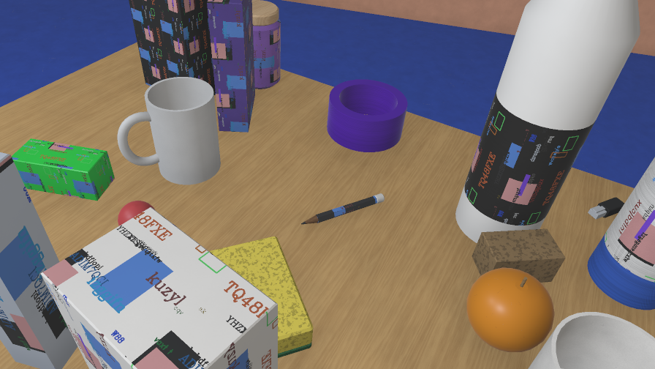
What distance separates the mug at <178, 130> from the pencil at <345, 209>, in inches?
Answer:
7.7
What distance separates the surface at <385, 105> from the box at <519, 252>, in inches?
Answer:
11.3
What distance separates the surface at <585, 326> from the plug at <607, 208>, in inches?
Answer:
9.3
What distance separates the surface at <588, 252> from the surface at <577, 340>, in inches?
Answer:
6.5
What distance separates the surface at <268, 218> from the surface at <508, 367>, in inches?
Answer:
10.6
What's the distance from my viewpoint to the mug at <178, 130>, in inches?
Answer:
19.8
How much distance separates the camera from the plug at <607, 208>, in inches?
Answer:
21.7
